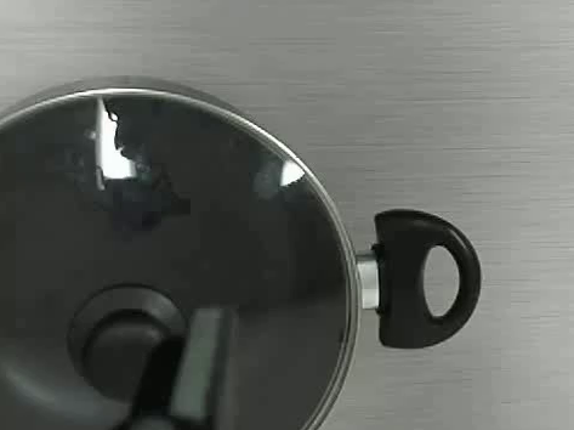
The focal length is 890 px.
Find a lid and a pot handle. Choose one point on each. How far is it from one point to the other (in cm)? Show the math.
Lid: pixel (41, 215), depth ~ 47.1 cm
Pot handle: pixel (399, 288), depth ~ 47.7 cm
Gap across the image ~ 19.4 cm
Depth gap = 47.7 - 47.1 = 0.6 cm
Straight-line distance = sqrt(gap across the image**2 + depth gap**2) = sqrt(19.4**2 + 0.6**2) = 19.4 cm
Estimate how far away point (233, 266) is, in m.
0.480
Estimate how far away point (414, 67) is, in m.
0.577
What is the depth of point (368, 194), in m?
0.595
